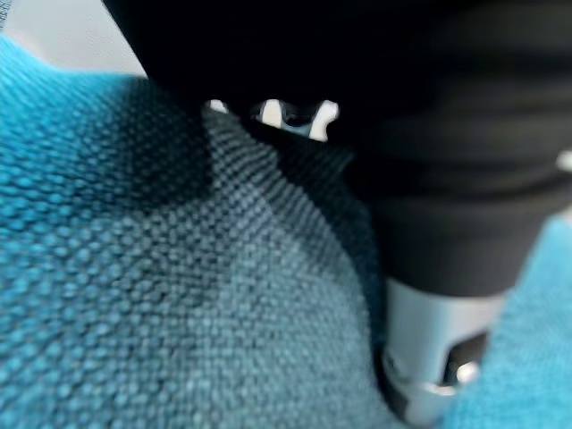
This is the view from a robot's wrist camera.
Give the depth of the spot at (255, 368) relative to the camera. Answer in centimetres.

6.5

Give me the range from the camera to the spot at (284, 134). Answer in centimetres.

8.3

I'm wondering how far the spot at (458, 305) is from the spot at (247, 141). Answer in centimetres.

6.7

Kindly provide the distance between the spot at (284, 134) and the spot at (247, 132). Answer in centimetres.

1.1

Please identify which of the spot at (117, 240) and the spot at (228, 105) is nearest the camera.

spot at (117, 240)

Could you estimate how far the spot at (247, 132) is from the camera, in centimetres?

7.9

